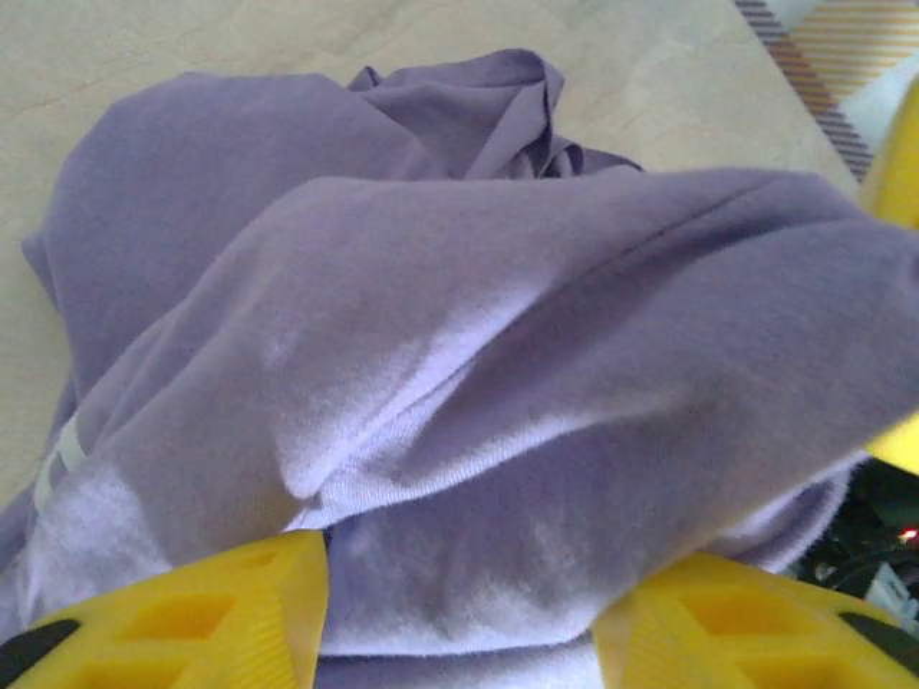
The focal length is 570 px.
(1) Locate the shirt and estimate the distance from the camera (millimetres). It may not be in the frame, in which case answer not visible.
Solution: column 474, row 359, 78 millimetres
